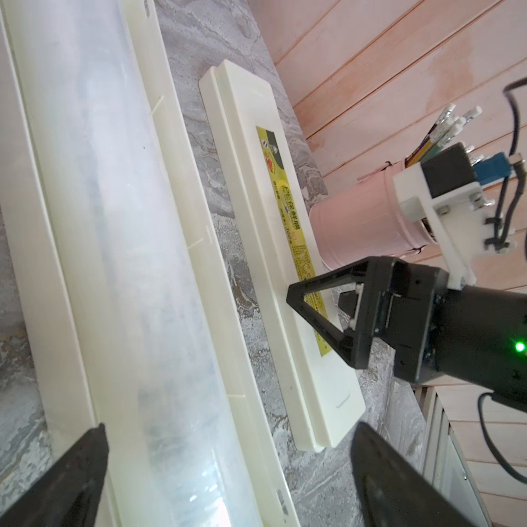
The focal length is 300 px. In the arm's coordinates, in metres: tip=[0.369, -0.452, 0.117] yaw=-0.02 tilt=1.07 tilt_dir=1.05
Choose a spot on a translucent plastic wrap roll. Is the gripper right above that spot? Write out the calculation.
Translucent plastic wrap roll: pixel (178, 473)
Going straight down, the gripper lands at: (179, 432)
Offset right in the image ≈ 0.002 m
Offset up in the image ≈ -0.014 m
Image right, in the arm's axes = (cos(yaw), sin(yaw)) = (cos(-0.02), sin(-0.02)) = (1.000, -0.020)
Image up, in the arm's axes = (-sin(yaw), cos(yaw)) = (0.020, 1.000)
Move = offset right × image right + offset up × image up = 0.002 × (1.000, -0.020) + (-0.014) × (0.020, 1.000) = (0.002, -0.014) m
Goal = tip + move = (0.369, -0.452) + (0.002, -0.014) = (0.371, -0.466) m
Length of the move = √(0.002² + (-0.014)²) = 0.014 m
Lined up (within 0.02 m)? 0.014 < 0.02, so yes
